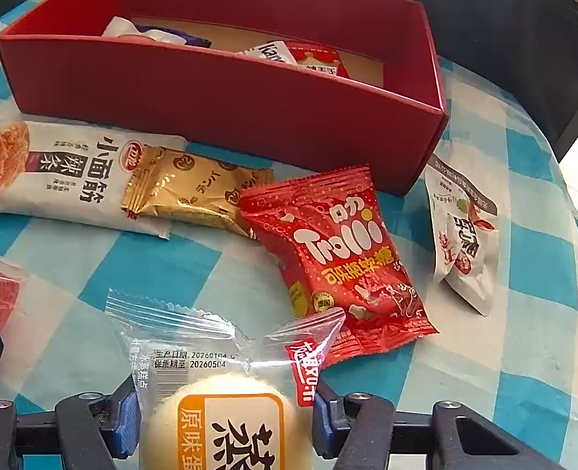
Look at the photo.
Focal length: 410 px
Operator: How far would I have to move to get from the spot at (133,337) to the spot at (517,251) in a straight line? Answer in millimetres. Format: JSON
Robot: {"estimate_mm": 236}
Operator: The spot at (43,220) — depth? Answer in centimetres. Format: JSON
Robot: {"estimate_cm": 20.2}
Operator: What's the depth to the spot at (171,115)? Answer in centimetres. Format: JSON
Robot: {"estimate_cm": 23.6}
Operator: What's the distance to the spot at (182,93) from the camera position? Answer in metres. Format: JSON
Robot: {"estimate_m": 0.221}
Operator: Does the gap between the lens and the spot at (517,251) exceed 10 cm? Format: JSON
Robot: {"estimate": true}
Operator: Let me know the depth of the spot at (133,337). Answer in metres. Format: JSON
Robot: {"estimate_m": 0.117}
